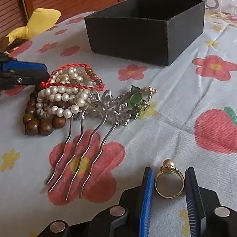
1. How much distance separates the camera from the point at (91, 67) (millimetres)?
255 mm.
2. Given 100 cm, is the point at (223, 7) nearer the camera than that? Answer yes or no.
No.
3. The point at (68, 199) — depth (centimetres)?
13.2 cm.
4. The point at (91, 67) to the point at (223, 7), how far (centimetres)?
201.6 cm.
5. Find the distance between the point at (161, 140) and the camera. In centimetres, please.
15.1 cm.
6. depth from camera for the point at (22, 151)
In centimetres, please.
17.6 cm.
